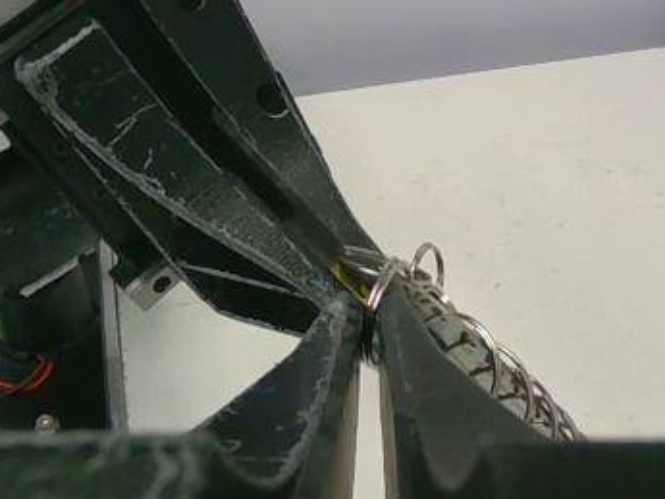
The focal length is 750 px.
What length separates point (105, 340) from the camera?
51.7 cm

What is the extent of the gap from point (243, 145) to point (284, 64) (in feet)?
2.021

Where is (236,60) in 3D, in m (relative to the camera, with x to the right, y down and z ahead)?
(-0.024, -0.048, 0.189)

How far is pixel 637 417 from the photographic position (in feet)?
1.544

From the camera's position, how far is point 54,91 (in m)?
0.172

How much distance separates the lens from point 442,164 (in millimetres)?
663

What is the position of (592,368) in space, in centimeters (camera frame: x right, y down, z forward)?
(17.6, 8.0, 49.9)

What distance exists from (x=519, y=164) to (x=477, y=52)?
0.224m

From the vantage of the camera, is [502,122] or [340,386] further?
[502,122]

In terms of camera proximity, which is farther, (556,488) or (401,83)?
(401,83)

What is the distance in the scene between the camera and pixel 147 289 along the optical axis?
239mm

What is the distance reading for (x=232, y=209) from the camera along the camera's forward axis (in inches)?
7.47

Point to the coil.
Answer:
(500, 368)

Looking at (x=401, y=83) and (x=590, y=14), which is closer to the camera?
(x=401, y=83)

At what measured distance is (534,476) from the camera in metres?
0.035

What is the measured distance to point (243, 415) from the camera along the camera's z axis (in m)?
0.087

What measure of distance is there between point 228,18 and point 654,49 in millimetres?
761

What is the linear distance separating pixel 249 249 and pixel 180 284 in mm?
382
